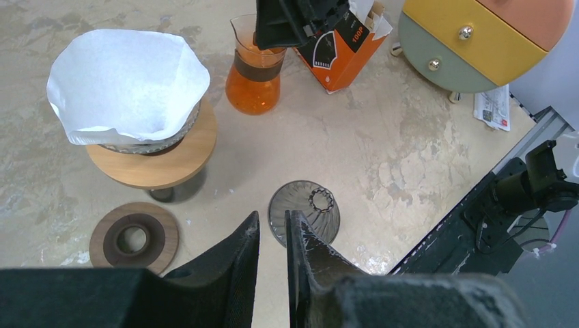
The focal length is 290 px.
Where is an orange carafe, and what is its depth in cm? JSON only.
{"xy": [252, 85], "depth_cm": 41.9}
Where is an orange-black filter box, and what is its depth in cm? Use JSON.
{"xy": [336, 52], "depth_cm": 47.5}
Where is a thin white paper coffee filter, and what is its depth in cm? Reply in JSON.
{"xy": [127, 85], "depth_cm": 24.3}
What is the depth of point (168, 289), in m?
0.042
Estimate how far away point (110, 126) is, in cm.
22.6
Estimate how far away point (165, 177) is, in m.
0.269
